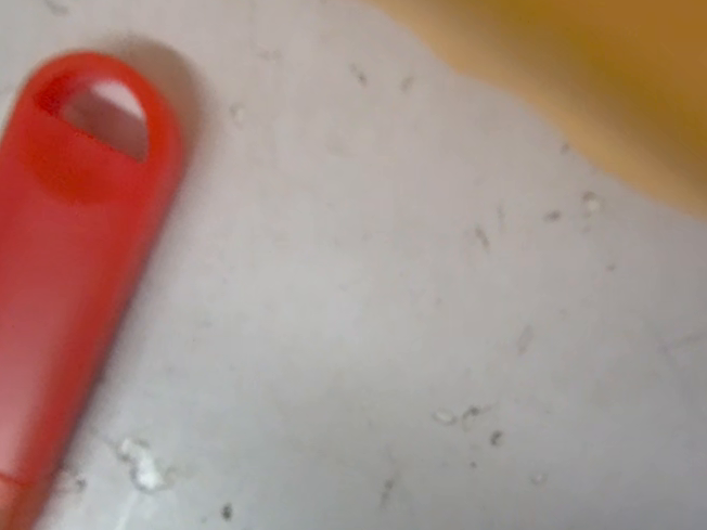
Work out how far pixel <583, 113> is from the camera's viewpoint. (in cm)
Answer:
8.6 cm
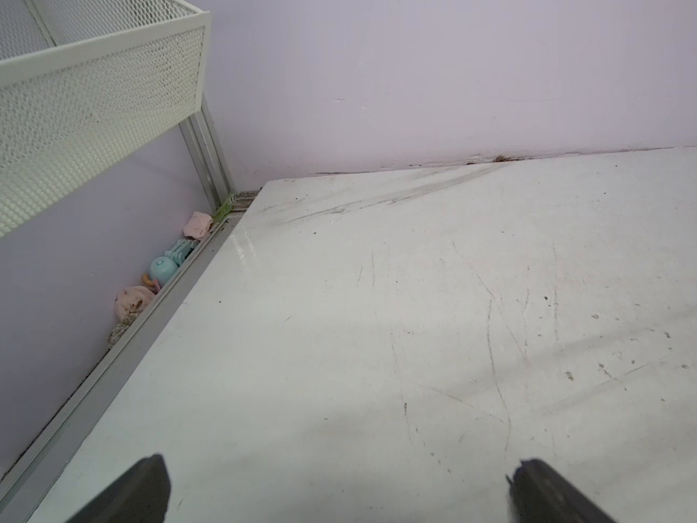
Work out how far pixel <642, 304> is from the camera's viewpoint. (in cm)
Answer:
23.9 cm
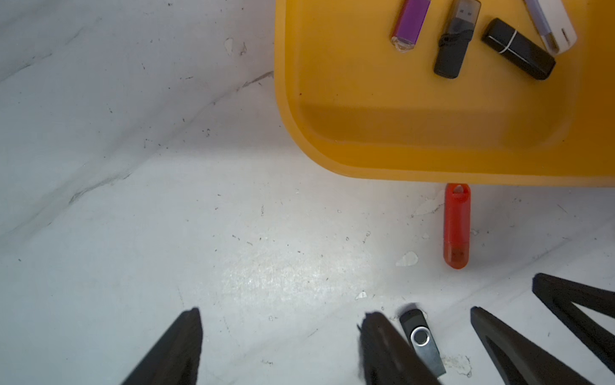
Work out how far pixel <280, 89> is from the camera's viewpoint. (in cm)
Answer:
14.5 cm
